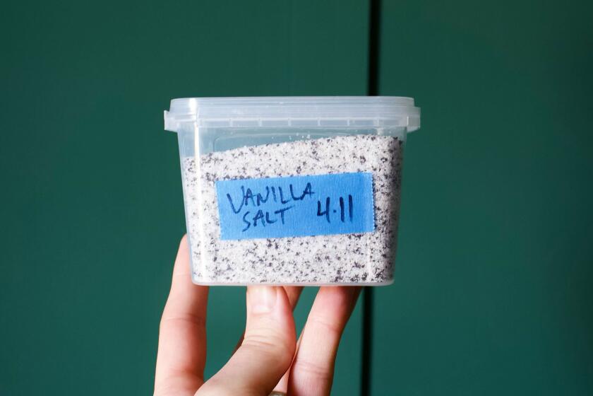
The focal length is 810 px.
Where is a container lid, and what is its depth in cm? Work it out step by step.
Location: (294, 111)
Edge pixels: (164, 113), (418, 111)
Span in the image = sqrt((418 - 164)^2 + (113 - 111)^2) = 254 px
Actual span ≈ 10.9 cm
Distance from the camera = focal length * actual span / span in the image = 810 * 10.9 / 254 = 34.8 cm
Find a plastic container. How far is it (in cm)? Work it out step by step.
Location: (291, 187)
Edge pixels: (183, 187), (397, 187)
Span in the image = 397 - 183 = 214 px
Actual span ≈ 9.1 cm
Distance from the camera = focal length * actual span / span in the image = 810 * 9.1 / 214 = 34.4 cm
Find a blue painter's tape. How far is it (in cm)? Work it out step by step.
Location: (295, 206)
Edge pixels: (219, 210), (373, 203)
Span in the image = sqrt((373 - 219)^2 + (210 - 203)^2) = 154 px
Actual span ≈ 6.5 cm
Distance from the camera = focal length * actual span / span in the image = 810 * 6.5 / 154 = 34.2 cm
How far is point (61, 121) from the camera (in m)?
0.50
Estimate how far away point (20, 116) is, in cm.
50.0
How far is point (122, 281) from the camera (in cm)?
51.9
